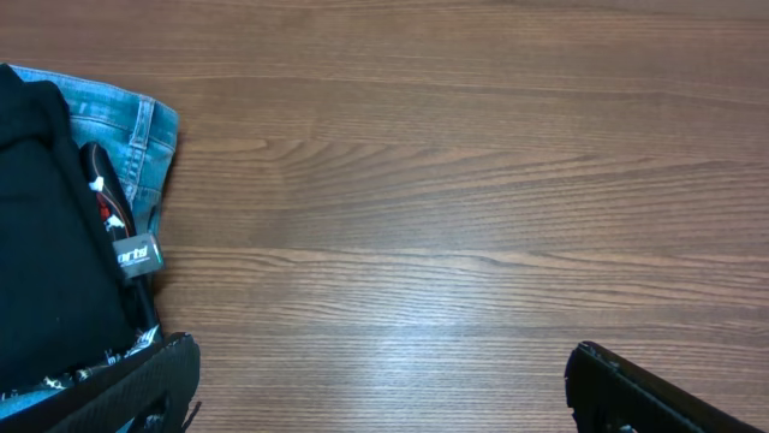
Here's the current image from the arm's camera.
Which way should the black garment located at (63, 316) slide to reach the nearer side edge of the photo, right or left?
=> left
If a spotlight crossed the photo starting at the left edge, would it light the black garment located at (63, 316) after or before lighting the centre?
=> before
